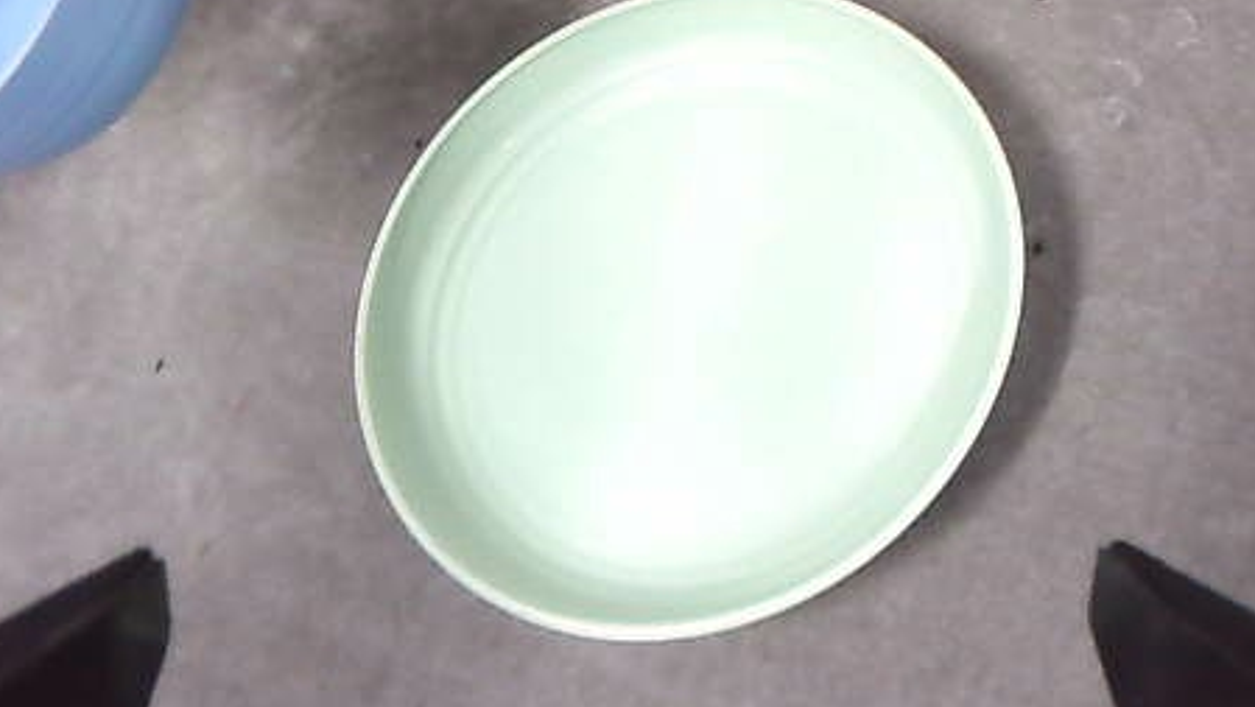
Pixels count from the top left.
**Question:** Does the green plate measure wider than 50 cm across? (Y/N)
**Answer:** N

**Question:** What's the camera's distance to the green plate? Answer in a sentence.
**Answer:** The depth is 37.3 cm.

